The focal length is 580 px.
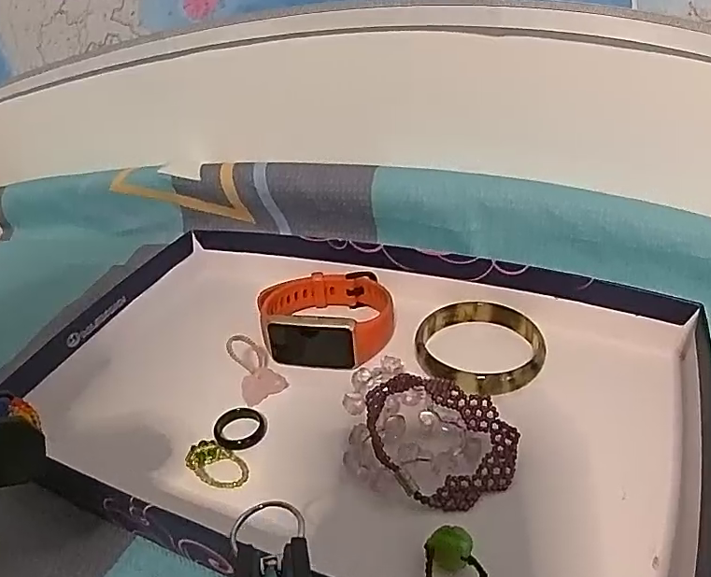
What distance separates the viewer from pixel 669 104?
0.930 ft

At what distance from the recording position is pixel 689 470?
0.192 meters

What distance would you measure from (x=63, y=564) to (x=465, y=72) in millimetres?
334

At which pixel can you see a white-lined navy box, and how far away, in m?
[695, 522], 0.162 m

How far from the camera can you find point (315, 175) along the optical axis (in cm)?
39.3

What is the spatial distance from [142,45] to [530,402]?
15.02 inches

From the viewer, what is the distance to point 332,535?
18.7 cm

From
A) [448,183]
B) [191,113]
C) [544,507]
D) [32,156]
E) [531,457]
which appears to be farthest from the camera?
[32,156]

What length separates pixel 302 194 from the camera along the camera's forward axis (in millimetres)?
398

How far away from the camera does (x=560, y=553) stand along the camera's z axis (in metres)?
0.172

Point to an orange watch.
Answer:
(326, 316)

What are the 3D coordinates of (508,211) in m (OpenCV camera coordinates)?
(0.093, -0.049, 0.340)

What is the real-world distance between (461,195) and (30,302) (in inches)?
12.20

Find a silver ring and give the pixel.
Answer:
[268, 517]

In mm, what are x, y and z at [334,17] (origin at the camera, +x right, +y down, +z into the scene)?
(-7, -178, 344)

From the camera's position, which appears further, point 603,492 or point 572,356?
point 572,356

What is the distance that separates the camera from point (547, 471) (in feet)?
0.665

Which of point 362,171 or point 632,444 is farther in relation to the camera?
point 362,171

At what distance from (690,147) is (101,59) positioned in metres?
0.438

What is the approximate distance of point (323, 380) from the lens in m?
0.259
